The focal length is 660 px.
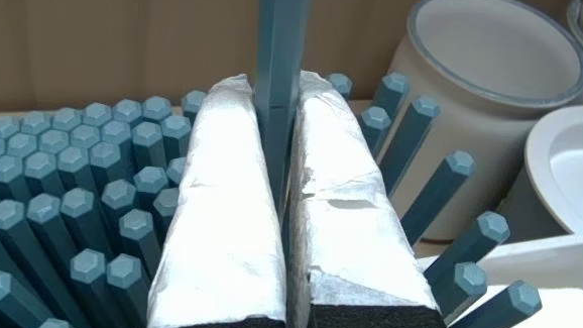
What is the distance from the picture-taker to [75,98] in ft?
1.563

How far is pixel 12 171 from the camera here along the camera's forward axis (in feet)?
0.491

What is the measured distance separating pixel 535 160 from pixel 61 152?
278 millimetres

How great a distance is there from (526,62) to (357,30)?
11.9cm

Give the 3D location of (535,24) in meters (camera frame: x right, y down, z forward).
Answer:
(0.157, -0.092, 0.447)

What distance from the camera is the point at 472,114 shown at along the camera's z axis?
396 mm

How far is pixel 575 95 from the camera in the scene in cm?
39.9

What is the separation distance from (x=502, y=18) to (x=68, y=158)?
367mm

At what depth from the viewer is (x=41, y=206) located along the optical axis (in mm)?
147

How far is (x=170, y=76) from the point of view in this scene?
481mm

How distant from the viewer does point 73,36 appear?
17.06 inches

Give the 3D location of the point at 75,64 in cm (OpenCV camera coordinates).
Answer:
(-15.5, -7.1, 45.2)

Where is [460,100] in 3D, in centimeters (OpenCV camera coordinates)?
(9.6, -3.7, 39.1)

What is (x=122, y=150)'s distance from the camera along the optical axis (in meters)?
0.161

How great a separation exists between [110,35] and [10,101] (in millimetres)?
97

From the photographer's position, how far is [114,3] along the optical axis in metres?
0.420
